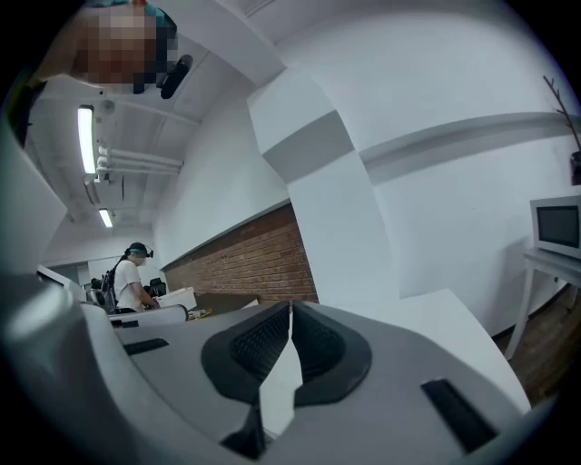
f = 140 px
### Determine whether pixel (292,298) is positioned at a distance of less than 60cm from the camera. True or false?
False

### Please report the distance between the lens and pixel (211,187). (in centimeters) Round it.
122cm

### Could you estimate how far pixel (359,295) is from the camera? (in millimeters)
580mm

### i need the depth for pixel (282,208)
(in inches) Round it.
39in

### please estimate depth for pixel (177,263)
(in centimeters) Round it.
239cm

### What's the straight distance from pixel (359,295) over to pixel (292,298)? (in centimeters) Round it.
56cm

